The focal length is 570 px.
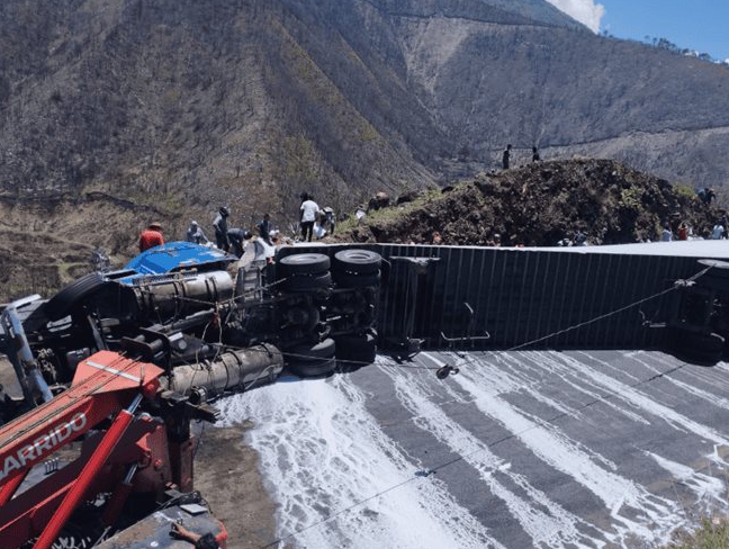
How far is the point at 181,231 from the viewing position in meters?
29.5

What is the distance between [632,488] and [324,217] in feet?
40.4

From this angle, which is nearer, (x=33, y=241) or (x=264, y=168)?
(x=33, y=241)

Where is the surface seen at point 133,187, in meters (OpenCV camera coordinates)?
(-13.87, -5.23, 34.06)

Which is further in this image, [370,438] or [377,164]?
[377,164]

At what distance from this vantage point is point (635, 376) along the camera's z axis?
11459 mm

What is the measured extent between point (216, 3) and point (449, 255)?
42862mm

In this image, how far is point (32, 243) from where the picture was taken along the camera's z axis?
88.4ft

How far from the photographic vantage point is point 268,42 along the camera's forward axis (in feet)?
145

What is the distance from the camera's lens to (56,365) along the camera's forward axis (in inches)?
309

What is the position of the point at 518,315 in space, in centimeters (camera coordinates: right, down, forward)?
(333, 89, 1224)

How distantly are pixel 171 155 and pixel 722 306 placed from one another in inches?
1282

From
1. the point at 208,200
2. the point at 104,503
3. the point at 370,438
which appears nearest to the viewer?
the point at 104,503

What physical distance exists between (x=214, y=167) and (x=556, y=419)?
1154 inches

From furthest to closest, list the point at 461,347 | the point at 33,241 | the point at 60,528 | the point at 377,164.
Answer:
1. the point at 377,164
2. the point at 33,241
3. the point at 461,347
4. the point at 60,528

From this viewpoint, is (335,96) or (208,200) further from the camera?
(335,96)

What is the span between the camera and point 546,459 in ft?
27.3

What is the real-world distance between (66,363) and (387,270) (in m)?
5.95

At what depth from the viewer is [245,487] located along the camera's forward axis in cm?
724

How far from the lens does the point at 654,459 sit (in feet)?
28.1

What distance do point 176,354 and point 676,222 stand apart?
980 inches

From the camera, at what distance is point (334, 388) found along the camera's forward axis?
9.90 metres

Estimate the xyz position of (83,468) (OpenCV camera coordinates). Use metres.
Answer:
(-2.59, 1.79, 5.22)
